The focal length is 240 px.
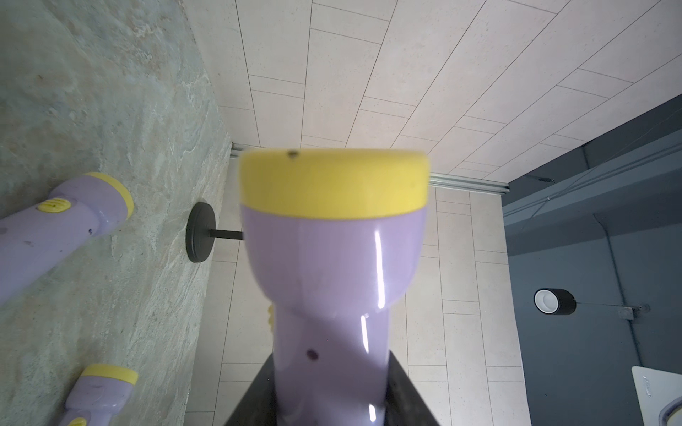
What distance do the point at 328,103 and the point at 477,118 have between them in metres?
0.365

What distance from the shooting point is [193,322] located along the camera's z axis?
0.494 m

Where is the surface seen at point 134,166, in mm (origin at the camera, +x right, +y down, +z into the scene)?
(-230, -63, 278)

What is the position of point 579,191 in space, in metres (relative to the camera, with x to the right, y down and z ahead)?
(2.240, -0.279, 2.147)

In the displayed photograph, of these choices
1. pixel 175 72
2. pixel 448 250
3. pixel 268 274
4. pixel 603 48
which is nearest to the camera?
pixel 268 274

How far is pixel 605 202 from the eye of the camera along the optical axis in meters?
2.015

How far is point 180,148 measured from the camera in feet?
1.251

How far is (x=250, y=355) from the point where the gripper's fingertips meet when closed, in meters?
0.609

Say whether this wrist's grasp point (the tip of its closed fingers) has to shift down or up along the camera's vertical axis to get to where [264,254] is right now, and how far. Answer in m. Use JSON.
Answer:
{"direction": "up", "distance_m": 0.043}

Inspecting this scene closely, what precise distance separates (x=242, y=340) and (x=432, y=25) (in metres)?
0.739

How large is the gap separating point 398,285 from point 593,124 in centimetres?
82.2

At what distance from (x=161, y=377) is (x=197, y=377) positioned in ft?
0.729

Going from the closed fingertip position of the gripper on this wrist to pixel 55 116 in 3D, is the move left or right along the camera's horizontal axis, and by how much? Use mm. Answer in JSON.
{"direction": "left", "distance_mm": 216}

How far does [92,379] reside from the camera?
0.217 m

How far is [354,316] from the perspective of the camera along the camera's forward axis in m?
0.063

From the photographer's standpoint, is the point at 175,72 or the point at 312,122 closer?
the point at 175,72

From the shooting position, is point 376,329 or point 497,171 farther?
point 497,171

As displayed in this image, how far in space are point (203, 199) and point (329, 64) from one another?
14.16 inches

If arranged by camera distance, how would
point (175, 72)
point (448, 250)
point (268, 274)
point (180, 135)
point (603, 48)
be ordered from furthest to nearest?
point (448, 250)
point (603, 48)
point (180, 135)
point (175, 72)
point (268, 274)

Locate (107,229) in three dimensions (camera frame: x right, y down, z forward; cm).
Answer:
(-18.6, 0.4, 19.8)

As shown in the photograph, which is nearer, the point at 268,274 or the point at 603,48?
the point at 268,274

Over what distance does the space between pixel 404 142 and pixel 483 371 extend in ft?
2.192

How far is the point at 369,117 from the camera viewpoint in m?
0.589

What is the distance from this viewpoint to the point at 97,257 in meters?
0.238

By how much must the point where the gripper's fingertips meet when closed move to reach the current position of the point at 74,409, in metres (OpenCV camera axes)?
(-0.222, 0.100, 0.109)

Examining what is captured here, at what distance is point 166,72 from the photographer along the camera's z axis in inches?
12.84

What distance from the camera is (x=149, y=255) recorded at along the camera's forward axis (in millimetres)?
324
